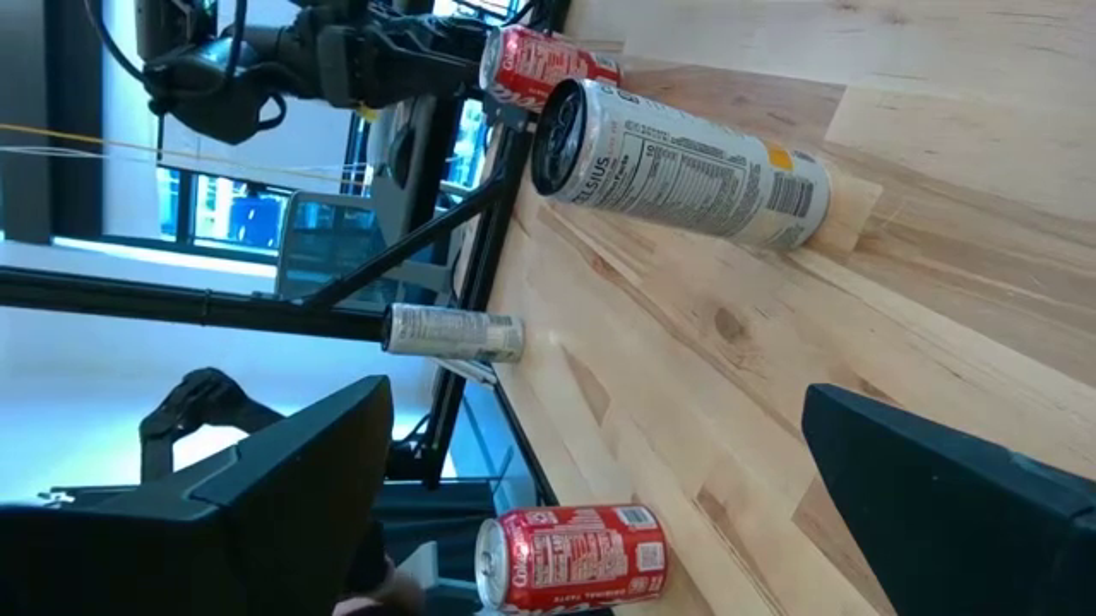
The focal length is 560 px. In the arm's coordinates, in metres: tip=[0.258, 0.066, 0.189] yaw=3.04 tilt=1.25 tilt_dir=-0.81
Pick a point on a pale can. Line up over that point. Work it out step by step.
Pale can: at (634, 159)
Spot straight below the gripper: right of the picture
Offset right in the picture ≈ -0.089 m
Offset up in the picture ≈ 0.124 m
Picture right, in the arm's axes = (cos(yaw), sin(yaw)) = (cos(3.04), sin(3.04)) = (-0.995, 0.101)
Picture up, in the arm's axes = (-sin(yaw), cos(yaw)) = (-0.101, -0.995)
Move = offset right · picture right + offset up · picture up = -0.089 · (-0.995, 0.101) + 0.124 · (-0.101, -0.995) = (0.076, -0.132) m
New position = tip + move = (0.258, 0.066) + (0.076, -0.132) = (0.334, -0.066) m
Distance to move = √(0.076² + (-0.132)²) = 0.152 m
Lined up before the move (within 0.02 m)? 0.152 ≥ 0.02, so no
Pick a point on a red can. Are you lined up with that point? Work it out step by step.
Red can: at (569, 558)
Spot straight below the gripper: right of the picture
Offset right in the picture ≈ -0.247 m
Offset up in the picture ≈ -0.060 m
Picture right, in the arm's axes = (cos(yaw), sin(yaw)) = (cos(3.04), sin(3.04)) = (-0.995, 0.101)
Picture up, in the arm's axes = (-sin(yaw), cos(yaw)) = (-0.101, -0.995)
Move = offset right · picture right + offset up · picture up = -0.247 · (-0.995, 0.101) + (-0.060) · (-0.101, -0.995) = (0.252, 0.035) m
New position = tip + move = (0.258, 0.066) + (0.252, 0.035) = (0.510, 0.101) m
Distance to move = √(0.252² + 0.035²) = 0.254 m
Lined up (within 0.02 m)? 0.254 ≥ 0.02, so no
